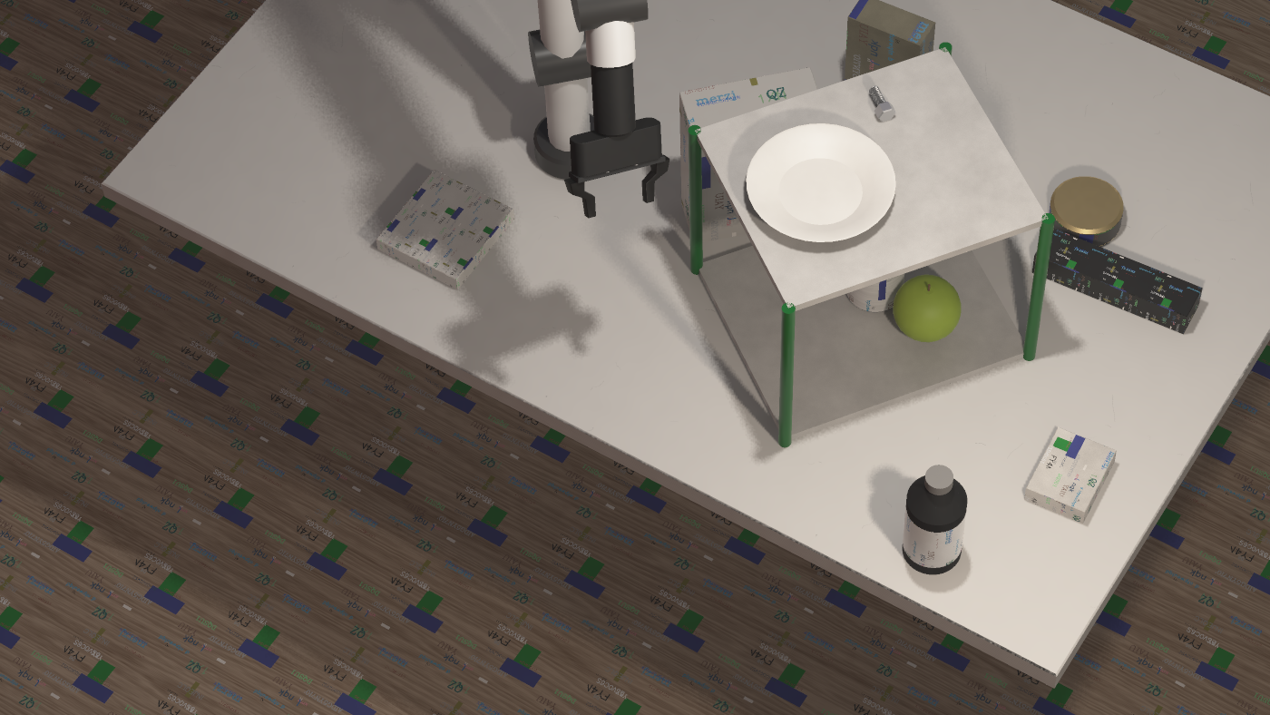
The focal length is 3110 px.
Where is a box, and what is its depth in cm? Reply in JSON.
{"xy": [1069, 475], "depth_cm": 342.3}
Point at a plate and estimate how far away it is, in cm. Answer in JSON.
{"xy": [821, 182], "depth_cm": 335.8}
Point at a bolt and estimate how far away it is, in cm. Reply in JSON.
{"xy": [882, 105], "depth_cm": 339.7}
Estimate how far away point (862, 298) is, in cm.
355.0
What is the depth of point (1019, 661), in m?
3.333
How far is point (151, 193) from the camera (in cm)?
370.7
